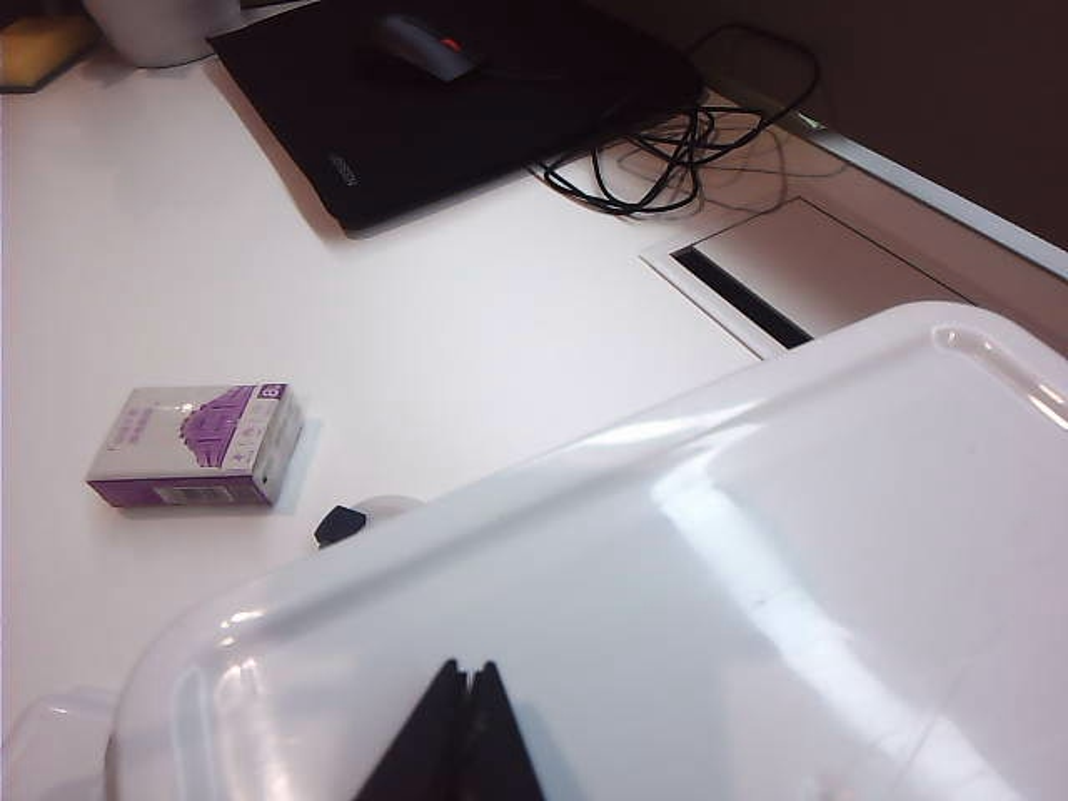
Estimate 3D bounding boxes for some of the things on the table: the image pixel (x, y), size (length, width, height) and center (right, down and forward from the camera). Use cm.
- purple white box: [216, 444]; [7.6, 5.0, 2.9]; [-14.9, 2.4, 34.8] cm

